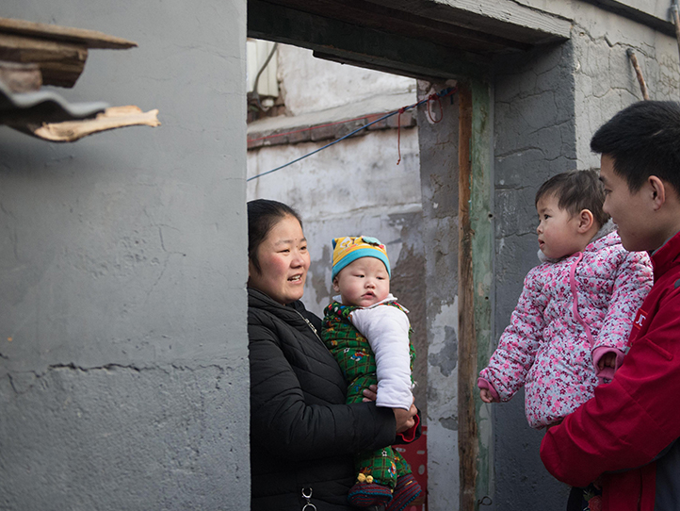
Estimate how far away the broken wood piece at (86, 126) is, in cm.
142.8
